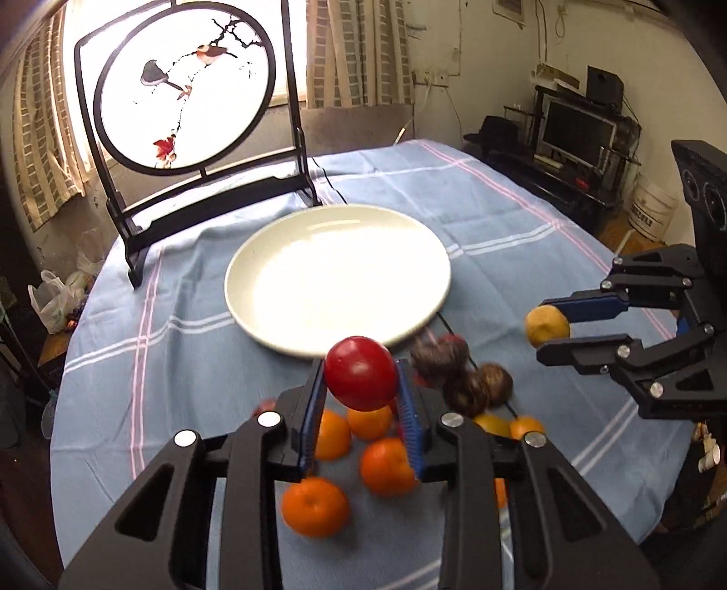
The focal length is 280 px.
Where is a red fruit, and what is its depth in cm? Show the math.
Pixel: (359, 367)
Endpoints: (350, 336), (371, 411)
Apparent span = sqrt((371 - 350)^2 + (411 - 336)^2) = 78 px
Actual span ≈ 3.1 cm
Depth = focal length * actual span / apparent span = 280 * 3.1 / 78 = 11.1 cm
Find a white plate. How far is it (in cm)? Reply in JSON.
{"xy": [321, 275], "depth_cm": 32.9}
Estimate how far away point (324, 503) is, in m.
0.140
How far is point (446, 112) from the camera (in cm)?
109.3
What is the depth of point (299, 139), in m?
0.399
